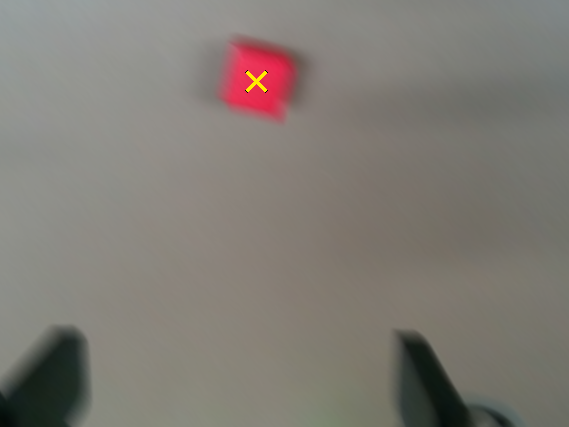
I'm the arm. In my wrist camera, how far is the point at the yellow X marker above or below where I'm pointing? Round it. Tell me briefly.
Jog 4 inches up.
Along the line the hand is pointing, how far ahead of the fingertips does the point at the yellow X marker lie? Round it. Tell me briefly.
Close to 11 inches.
